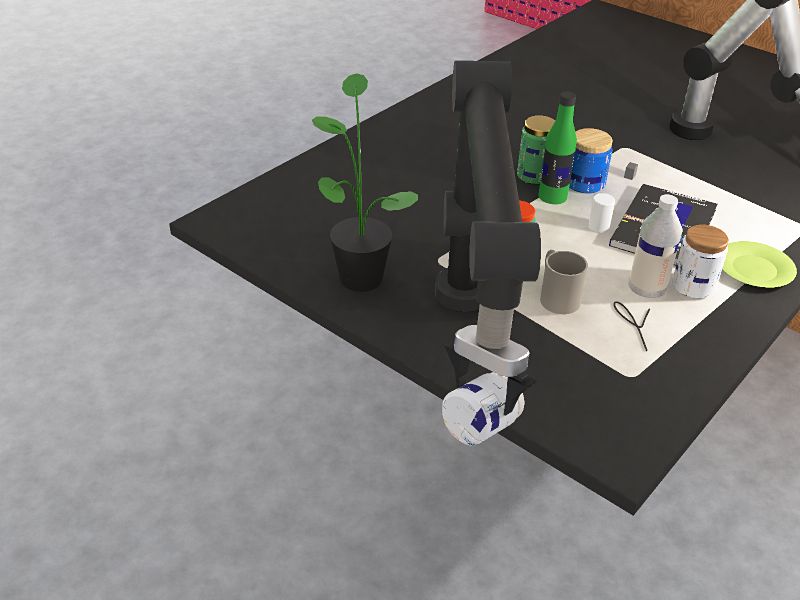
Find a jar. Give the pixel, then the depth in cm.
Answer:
(533, 148), 188.6 cm

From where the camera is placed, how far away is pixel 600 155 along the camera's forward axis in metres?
1.862

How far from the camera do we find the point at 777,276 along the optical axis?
5.596 ft

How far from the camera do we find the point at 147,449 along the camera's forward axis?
2425 mm

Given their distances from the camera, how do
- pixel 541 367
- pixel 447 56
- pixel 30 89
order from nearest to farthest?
1. pixel 541 367
2. pixel 30 89
3. pixel 447 56

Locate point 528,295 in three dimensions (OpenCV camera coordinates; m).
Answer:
(0.232, -0.008, 1.654)

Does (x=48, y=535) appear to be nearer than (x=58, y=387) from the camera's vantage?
Yes

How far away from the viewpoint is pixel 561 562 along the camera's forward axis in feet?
7.166

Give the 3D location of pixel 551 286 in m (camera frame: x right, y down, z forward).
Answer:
(0.263, -0.023, 1.589)

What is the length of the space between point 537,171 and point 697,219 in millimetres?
336

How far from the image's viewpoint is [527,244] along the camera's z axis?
113.8 cm

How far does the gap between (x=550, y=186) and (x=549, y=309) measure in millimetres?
350

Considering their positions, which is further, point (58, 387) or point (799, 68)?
point (58, 387)

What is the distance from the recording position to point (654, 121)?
7.133ft

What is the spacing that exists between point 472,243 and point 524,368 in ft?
0.603

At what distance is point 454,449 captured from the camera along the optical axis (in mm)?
2451

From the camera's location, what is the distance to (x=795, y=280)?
1.707 m

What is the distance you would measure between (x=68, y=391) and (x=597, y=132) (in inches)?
63.95

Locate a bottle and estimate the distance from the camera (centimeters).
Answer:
(656, 250), 159.1 centimeters
